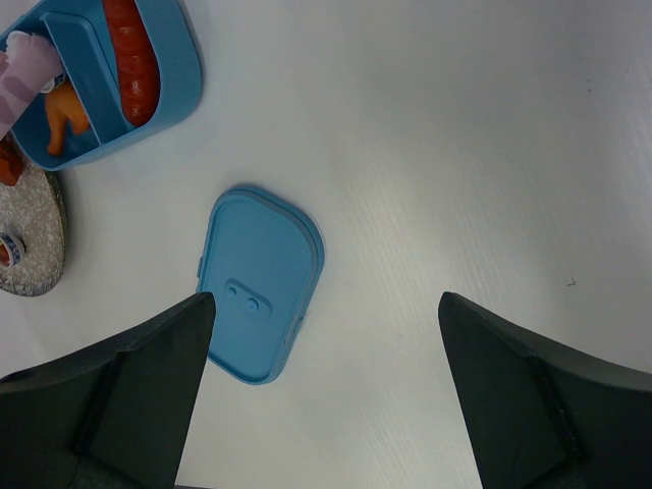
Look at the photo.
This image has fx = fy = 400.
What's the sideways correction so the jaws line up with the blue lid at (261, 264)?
Probably 5.2cm left.
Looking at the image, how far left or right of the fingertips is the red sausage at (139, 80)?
Roughly 13.2cm left for the red sausage at (139, 80).
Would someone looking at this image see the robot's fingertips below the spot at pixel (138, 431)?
No.
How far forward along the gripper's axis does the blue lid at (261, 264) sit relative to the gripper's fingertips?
Around 11.3cm to go.
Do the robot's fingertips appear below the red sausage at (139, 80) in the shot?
Yes.
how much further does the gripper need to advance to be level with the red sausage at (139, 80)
18.8cm more.
